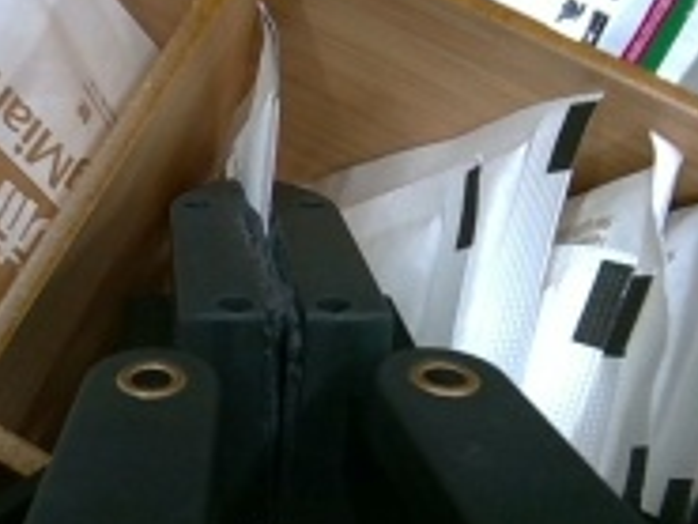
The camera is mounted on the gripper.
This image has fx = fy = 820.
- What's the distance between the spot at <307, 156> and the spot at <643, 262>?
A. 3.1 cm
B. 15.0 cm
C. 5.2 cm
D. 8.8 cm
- C.
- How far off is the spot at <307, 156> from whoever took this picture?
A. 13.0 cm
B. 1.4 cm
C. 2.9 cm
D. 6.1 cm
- A.
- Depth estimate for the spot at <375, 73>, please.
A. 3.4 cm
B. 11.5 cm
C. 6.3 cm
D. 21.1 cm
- B.
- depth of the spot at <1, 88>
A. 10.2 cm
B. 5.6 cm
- A.
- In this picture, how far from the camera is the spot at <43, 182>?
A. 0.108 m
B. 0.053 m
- A.
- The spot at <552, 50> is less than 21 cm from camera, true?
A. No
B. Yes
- B.
